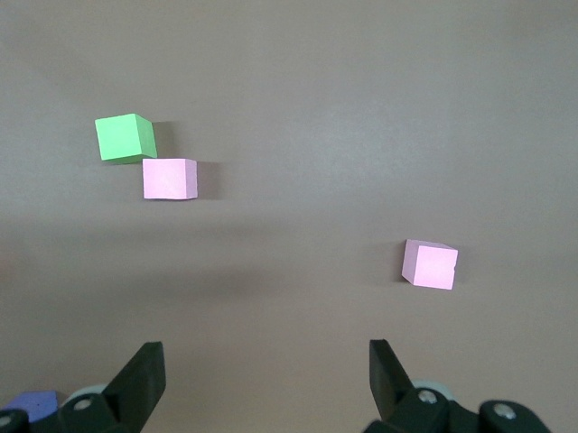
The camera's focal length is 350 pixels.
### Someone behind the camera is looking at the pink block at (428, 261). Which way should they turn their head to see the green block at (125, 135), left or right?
Left.

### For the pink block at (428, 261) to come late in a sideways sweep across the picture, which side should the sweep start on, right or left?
Left.

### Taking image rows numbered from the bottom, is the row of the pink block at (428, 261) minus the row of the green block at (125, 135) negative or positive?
Negative.

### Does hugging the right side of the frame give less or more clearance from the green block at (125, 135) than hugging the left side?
More.

